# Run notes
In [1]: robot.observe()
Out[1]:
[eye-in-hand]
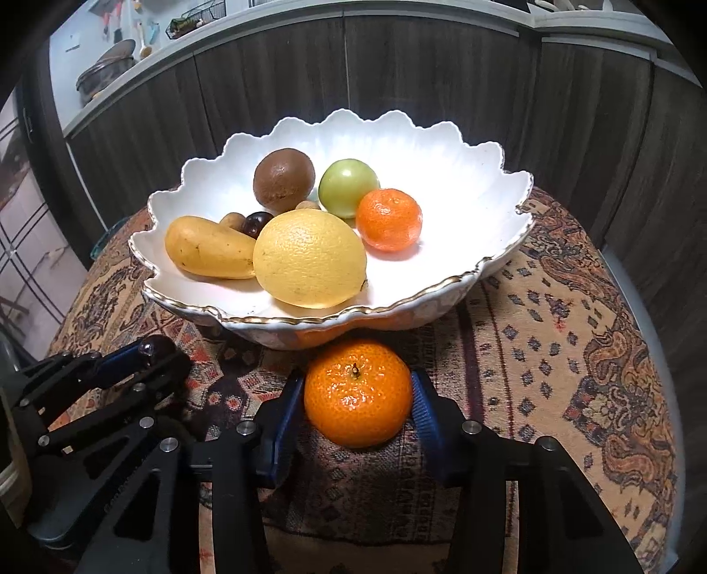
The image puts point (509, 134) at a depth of 0.50 meters.
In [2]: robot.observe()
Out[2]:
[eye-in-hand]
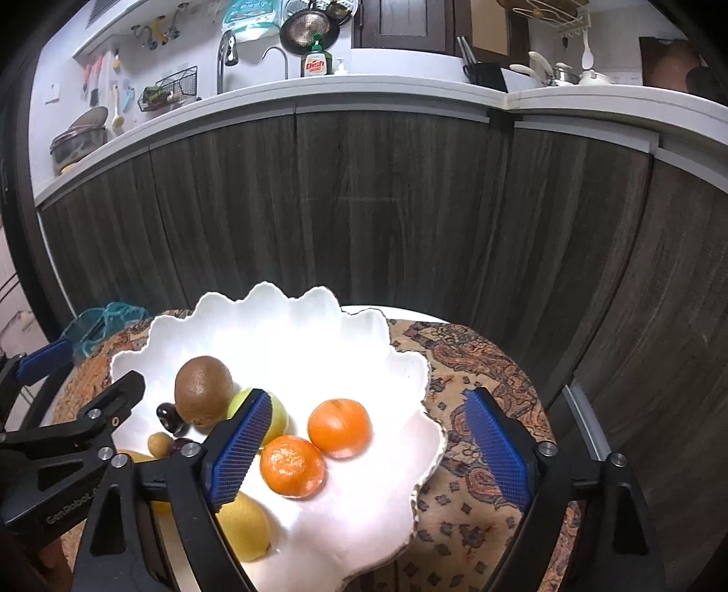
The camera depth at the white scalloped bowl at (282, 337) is 0.27 meters.
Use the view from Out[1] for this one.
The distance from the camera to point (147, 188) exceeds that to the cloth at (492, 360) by 0.58 meters.
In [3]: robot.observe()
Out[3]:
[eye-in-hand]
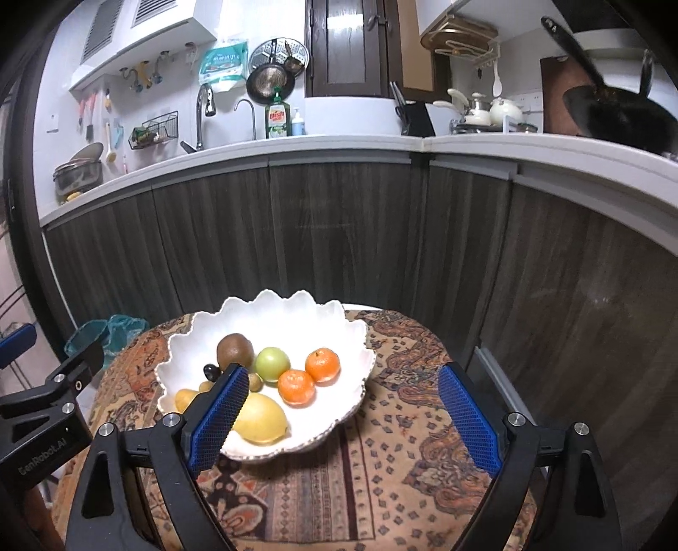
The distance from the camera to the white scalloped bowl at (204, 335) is 0.36 meters.
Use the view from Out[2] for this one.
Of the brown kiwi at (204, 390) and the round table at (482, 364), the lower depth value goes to the brown kiwi.
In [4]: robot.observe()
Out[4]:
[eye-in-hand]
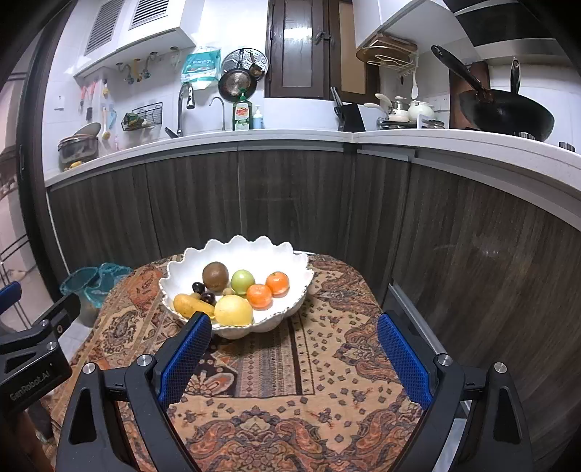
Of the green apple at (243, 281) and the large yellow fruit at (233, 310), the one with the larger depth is the green apple.
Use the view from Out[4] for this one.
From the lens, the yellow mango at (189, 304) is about 0.32 meters away.
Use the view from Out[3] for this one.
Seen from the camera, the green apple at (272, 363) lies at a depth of 0.31 meters.
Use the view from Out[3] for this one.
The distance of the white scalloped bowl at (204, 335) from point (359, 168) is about 0.57 meters.
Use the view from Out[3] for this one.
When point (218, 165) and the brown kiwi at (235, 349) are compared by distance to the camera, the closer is the brown kiwi at (235, 349).
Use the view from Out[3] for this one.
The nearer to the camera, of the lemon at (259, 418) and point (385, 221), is the lemon at (259, 418).
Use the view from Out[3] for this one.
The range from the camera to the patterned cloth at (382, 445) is 0.25 meters.
